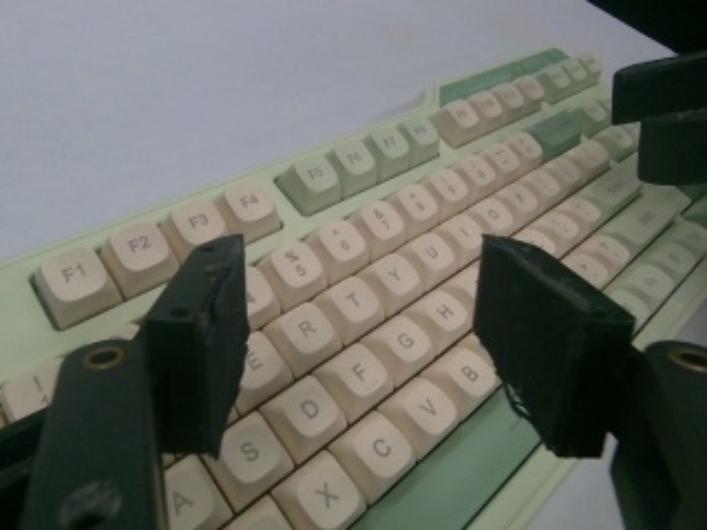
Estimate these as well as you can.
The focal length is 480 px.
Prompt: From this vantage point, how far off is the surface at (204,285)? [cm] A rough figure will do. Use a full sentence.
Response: Relative to the camera, the surface at (204,285) sits at a depth of 8 cm.

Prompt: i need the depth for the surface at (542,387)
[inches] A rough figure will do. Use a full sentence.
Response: Along the camera's viewing axis, the surface at (542,387) is 3 in out.

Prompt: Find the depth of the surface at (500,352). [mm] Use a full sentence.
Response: The surface at (500,352) appears at a camera distance of 96 mm.

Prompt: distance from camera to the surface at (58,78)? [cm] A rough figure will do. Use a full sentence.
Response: From the lens, the surface at (58,78) is about 22 cm away.

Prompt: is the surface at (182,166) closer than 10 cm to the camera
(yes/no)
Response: no

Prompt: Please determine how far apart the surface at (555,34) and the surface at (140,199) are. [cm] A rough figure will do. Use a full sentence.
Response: As the crow flies, the surface at (555,34) to the surface at (140,199) is 36 cm.

